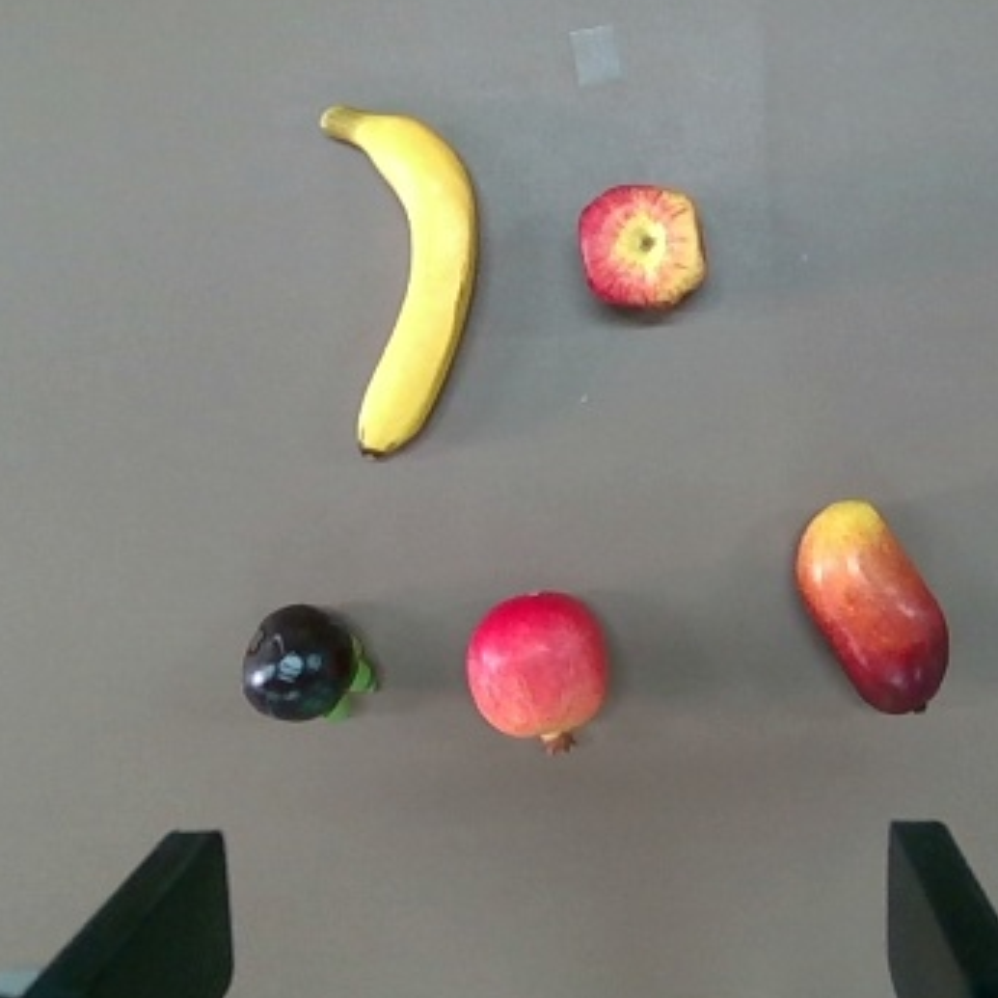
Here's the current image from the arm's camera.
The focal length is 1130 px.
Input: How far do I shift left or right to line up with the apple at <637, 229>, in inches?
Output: Right: 0.4 inches
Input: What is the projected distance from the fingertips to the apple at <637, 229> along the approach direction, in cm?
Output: 41.8 centimeters
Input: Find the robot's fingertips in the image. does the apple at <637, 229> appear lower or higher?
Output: Higher
